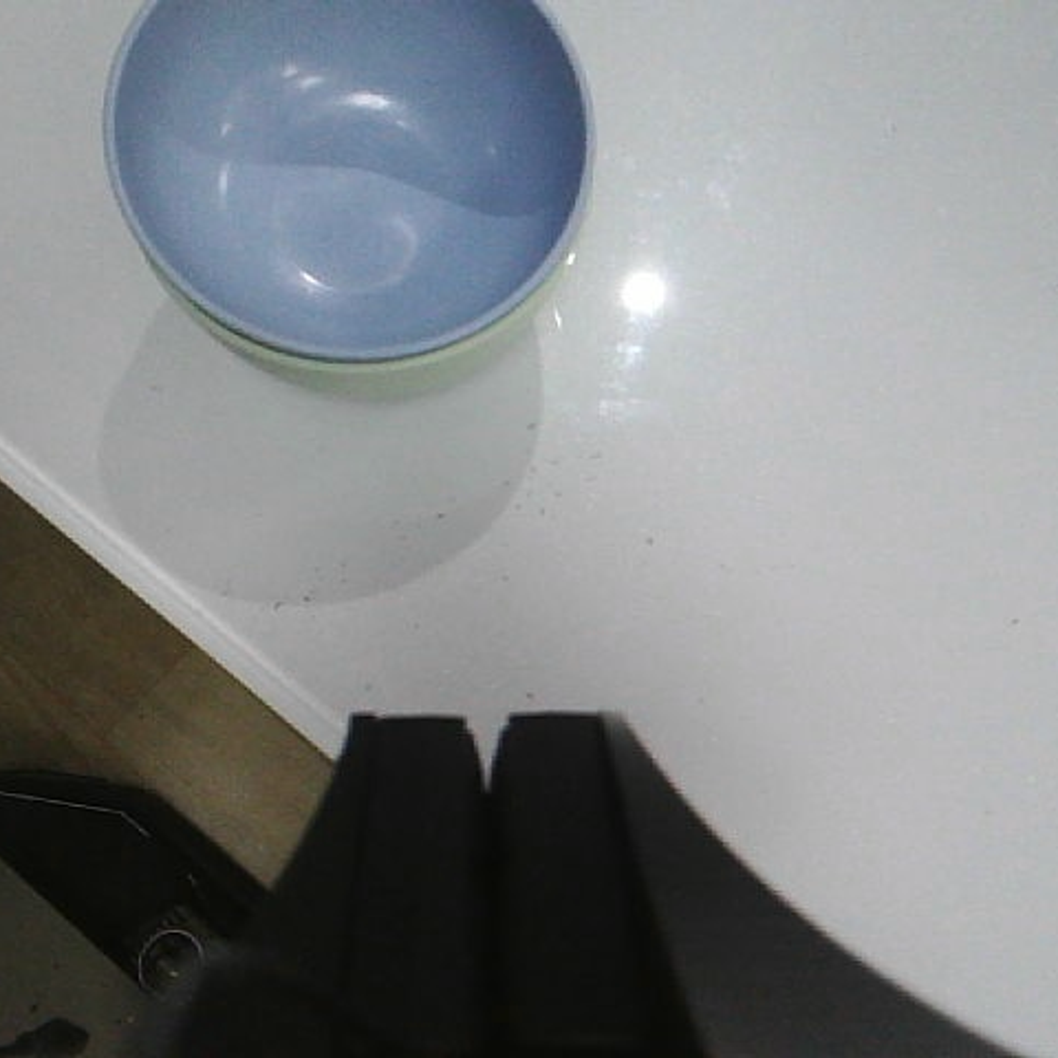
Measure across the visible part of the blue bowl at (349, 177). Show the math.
True size ≈ 12.8 cm
Opposite edges: (113, 181), (587, 181)
Size in the image = 587 − 113 = 474 px
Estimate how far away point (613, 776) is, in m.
0.10
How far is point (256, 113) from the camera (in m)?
0.34
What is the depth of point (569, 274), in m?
0.37
